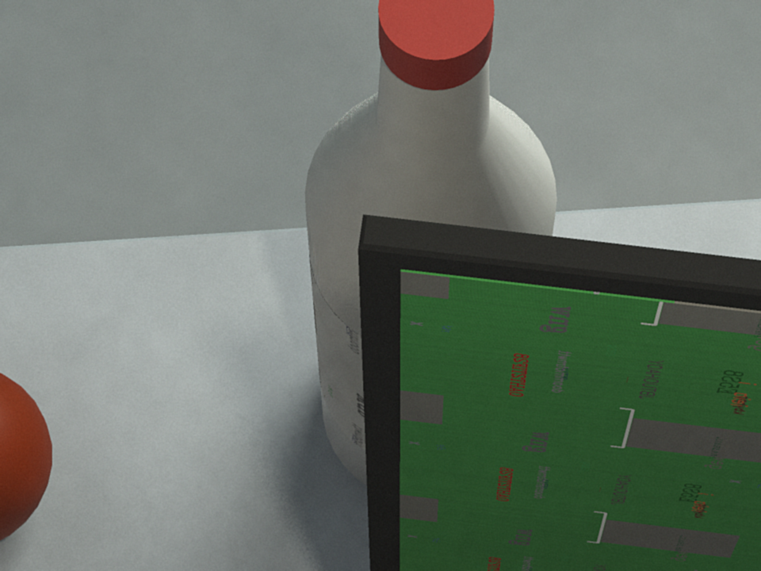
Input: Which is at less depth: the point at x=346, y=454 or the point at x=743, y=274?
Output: The point at x=743, y=274.
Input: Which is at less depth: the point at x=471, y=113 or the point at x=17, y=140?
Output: The point at x=471, y=113.
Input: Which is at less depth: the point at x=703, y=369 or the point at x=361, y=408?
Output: The point at x=703, y=369.
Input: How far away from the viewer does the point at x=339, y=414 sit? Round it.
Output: 33 inches.
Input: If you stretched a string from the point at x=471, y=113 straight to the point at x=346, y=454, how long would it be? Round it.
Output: 10 inches.
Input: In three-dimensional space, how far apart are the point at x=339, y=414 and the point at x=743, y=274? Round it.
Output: 14 inches.
